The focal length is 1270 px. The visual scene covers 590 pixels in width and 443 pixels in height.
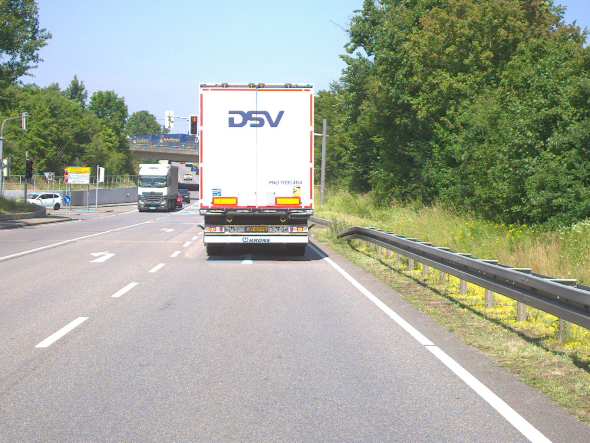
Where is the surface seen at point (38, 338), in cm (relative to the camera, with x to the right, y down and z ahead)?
(-265, 120, 1310)

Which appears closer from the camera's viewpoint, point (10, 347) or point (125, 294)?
point (10, 347)

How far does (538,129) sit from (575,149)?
240 cm

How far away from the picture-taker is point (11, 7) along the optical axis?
63260 millimetres

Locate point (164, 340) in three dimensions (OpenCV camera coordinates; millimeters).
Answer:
(-1341, 1212, 13033)

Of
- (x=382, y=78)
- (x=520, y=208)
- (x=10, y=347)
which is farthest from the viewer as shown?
(x=382, y=78)

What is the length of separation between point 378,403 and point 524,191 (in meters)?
23.1

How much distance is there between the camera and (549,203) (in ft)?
93.9

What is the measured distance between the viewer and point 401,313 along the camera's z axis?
16.4 metres

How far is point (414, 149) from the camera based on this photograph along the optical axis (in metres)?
54.1

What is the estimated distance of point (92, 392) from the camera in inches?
380

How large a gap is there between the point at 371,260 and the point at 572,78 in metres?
7.18

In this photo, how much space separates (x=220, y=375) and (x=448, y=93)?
40897mm

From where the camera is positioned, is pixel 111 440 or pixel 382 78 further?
pixel 382 78

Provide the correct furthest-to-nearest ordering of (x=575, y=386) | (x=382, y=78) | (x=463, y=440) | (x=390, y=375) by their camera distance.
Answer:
(x=382, y=78) > (x=390, y=375) > (x=575, y=386) > (x=463, y=440)

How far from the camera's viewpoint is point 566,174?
1136 inches

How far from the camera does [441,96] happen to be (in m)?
47.2

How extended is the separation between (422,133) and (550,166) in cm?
2720

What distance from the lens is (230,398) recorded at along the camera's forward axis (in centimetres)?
946

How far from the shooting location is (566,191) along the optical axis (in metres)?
28.6

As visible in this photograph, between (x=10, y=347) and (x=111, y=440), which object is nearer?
(x=111, y=440)

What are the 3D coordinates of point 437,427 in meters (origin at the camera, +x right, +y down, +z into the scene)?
(0.94, 1.35, 8.37)

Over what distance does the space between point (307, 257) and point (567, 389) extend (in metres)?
20.5
